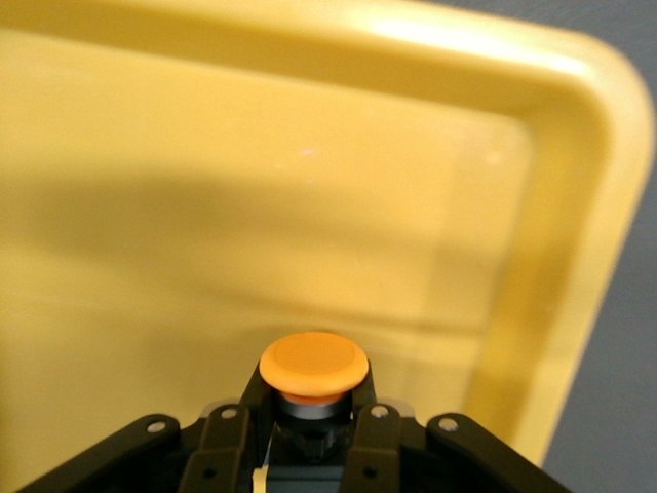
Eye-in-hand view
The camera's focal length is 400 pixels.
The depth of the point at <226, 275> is 16.5 centimeters.
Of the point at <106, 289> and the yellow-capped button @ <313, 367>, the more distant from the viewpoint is the point at <106, 289>.
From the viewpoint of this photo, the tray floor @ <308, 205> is 15.8 centimeters away.
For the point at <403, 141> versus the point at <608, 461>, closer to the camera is the point at <403, 141>.
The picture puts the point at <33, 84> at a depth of 14.1 centimeters.
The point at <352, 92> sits 14.7 centimeters from the camera.
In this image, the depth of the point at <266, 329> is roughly 17.2 centimeters.
